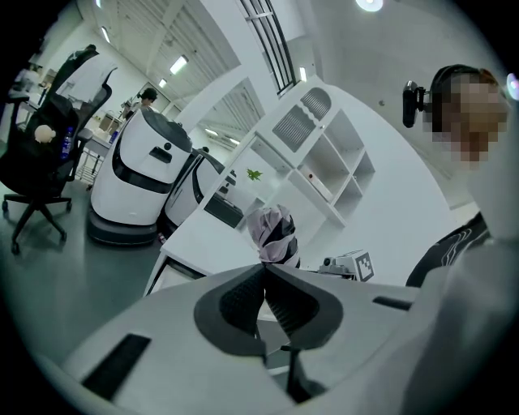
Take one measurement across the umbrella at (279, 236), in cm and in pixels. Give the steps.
Real size: about 7.1 cm
Edge pixels: (252, 240), (295, 234)
Size in pixels = sqrt((295 - 252)^2 + (240 - 234)^2) = 43 px
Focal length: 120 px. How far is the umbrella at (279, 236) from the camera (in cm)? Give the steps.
Distance = focal length * real size / size in pixels = 120 * 7.1 / 43 = 19.8 cm
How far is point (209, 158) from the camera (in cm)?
119.1
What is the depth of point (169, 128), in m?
0.605
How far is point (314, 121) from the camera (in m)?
0.607
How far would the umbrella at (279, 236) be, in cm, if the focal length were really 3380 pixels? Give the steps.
Distance = focal length * real size / size in pixels = 3380 * 7.1 / 43 = 558.1 cm
